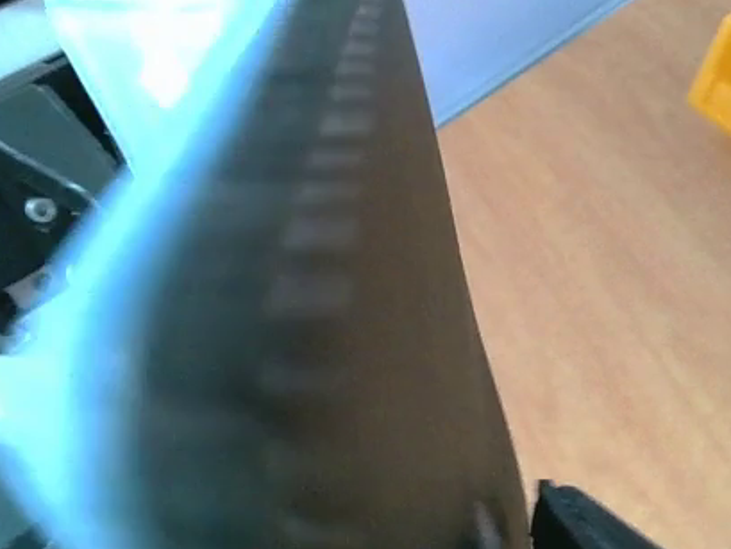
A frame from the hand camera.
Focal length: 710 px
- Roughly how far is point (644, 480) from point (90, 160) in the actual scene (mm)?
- approx. 399 millimeters
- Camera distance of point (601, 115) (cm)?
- approx. 60.6 centimeters
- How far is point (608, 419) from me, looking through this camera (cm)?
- approx. 46.9 centimeters
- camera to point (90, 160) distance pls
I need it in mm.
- approx. 152 millimeters
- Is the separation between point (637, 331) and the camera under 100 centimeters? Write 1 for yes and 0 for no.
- 1
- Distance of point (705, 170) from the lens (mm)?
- approx. 531 millimeters
